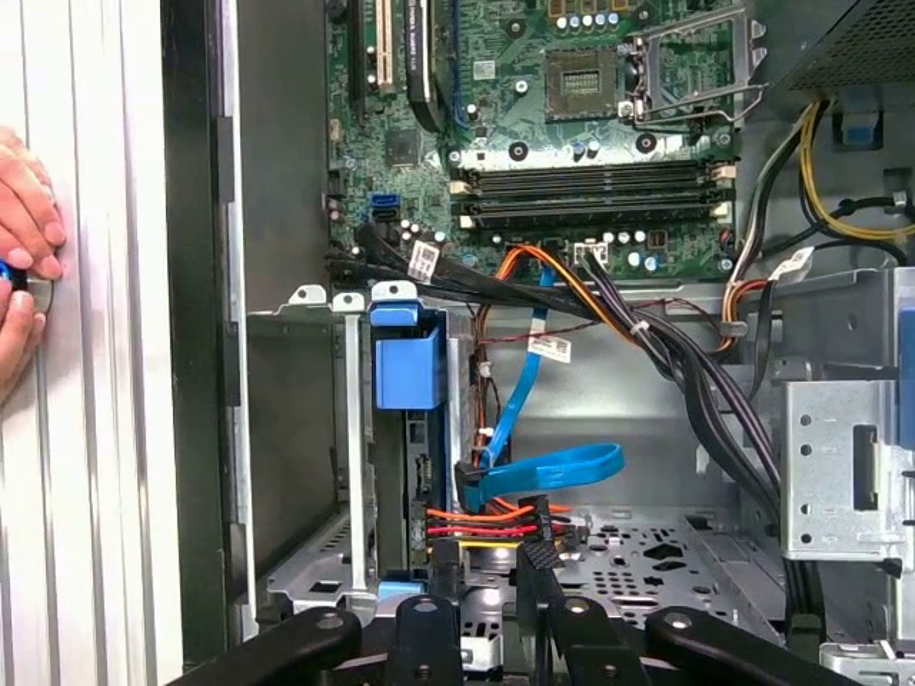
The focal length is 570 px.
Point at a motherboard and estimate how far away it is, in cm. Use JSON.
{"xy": [566, 127], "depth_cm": 34.1}
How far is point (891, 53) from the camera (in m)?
0.26
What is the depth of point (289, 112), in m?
0.30
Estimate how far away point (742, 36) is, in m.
0.30
